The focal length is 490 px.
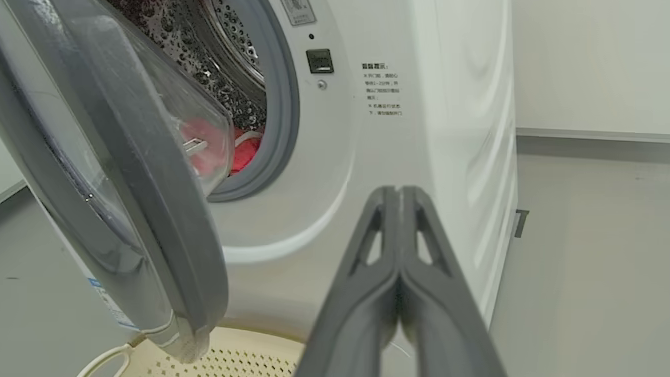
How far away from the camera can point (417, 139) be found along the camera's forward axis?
40.2 centimetres

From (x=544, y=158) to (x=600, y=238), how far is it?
0.930 ft

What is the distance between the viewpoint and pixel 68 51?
0.794ft

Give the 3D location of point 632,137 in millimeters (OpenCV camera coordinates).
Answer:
(577, -100, 918)

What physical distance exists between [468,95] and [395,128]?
0.131 meters

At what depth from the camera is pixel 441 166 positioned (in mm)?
426

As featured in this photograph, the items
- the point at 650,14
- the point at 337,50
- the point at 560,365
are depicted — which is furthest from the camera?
the point at 650,14

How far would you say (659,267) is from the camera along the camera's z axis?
2.412 ft

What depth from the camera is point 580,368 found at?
625 millimetres

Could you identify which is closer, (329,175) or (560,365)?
(329,175)

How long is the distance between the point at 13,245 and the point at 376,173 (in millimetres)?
1119

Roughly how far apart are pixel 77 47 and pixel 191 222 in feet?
0.341

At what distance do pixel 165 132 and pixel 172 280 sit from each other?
9.1 cm

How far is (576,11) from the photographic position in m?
0.825

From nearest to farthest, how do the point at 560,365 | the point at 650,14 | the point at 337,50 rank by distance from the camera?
the point at 337,50 < the point at 560,365 < the point at 650,14

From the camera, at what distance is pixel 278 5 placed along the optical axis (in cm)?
40.7

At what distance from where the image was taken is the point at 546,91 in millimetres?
925

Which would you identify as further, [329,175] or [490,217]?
[490,217]

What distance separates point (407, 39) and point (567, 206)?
0.689 meters

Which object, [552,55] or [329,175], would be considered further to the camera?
[552,55]

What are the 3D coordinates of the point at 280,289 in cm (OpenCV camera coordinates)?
(-6.4, 11.9, 59.4)

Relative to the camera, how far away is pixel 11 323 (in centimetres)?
96.3

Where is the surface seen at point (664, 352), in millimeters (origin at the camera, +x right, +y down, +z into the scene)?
(436, 218, 616)
